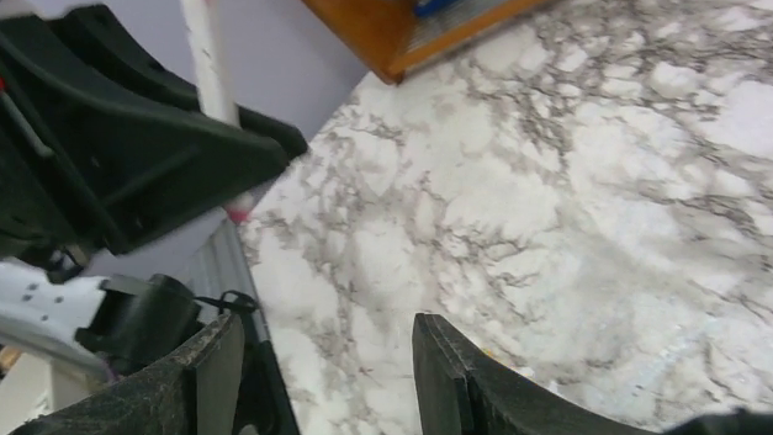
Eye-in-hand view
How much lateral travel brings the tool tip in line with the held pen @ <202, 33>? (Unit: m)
0.046 m left, more or less.
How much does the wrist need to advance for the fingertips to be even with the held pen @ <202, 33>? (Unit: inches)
I'd say 4.0 in.
